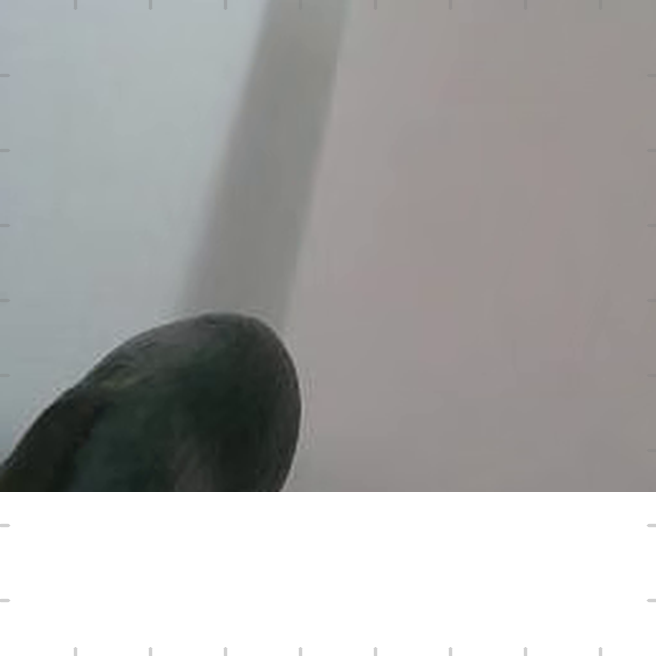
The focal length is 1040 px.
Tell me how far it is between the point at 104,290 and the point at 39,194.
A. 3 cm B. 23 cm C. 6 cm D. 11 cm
C
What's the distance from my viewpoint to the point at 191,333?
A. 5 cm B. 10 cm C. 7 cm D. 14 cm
B
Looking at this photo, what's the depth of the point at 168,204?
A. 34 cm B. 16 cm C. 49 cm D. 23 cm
C
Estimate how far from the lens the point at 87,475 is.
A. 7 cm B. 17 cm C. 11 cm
A
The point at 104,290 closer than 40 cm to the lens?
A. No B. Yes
A
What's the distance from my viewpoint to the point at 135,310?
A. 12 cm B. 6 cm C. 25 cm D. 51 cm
D
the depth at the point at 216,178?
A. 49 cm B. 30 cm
A
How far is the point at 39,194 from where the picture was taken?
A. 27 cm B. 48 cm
B
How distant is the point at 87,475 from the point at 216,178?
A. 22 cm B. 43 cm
B
